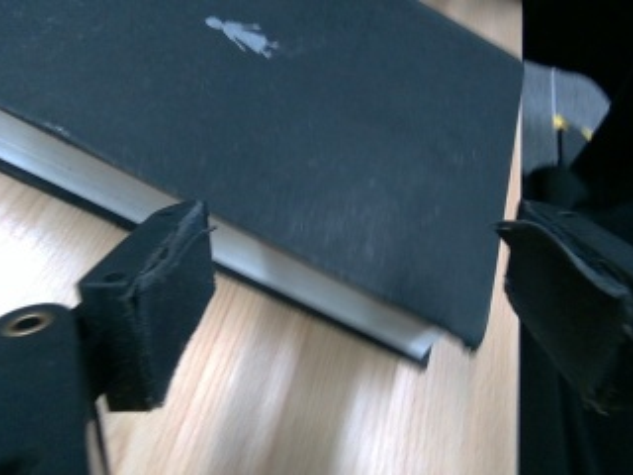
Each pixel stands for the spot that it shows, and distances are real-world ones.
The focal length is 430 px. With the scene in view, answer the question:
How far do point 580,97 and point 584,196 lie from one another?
5.088ft

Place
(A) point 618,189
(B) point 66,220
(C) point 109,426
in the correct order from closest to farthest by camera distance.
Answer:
1. (C) point 109,426
2. (B) point 66,220
3. (A) point 618,189

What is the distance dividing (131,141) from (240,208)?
0.112 ft

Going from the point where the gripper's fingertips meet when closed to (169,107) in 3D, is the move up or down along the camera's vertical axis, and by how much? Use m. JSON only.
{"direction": "up", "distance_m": 0.033}

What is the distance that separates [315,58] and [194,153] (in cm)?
6.3

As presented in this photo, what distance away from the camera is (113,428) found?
11.9cm

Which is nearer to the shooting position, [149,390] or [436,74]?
[149,390]

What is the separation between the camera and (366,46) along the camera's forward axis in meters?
0.17

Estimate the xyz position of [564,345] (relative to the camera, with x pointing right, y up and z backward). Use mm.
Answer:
(47, -20, -79)

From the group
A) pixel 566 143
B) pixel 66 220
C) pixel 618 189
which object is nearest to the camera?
pixel 66 220

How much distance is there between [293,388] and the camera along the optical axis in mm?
137

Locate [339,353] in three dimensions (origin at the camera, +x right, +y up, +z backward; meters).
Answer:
(0.008, -0.039, -0.146)

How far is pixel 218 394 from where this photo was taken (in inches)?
5.12

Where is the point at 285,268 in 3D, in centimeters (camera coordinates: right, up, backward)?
(-1.0, -1.0, -13.7)

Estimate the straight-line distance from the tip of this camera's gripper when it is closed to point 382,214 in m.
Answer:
0.03

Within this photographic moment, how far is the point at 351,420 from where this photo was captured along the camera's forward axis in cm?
13.8

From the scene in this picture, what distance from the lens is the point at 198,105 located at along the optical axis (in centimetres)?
13.0

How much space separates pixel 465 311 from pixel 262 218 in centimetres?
6.5

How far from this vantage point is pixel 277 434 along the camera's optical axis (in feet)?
0.43

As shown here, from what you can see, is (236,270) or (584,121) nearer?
(236,270)

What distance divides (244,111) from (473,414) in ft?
0.42

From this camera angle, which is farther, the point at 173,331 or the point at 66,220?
the point at 66,220

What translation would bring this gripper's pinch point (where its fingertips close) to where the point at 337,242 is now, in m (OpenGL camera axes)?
(-0.003, -0.006, -0.016)

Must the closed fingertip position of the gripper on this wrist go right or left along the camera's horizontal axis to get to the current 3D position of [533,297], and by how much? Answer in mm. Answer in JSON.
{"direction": "right", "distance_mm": 37}

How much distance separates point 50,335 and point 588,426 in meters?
0.21

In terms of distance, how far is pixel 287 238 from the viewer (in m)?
0.12

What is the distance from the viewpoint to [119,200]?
0.14m
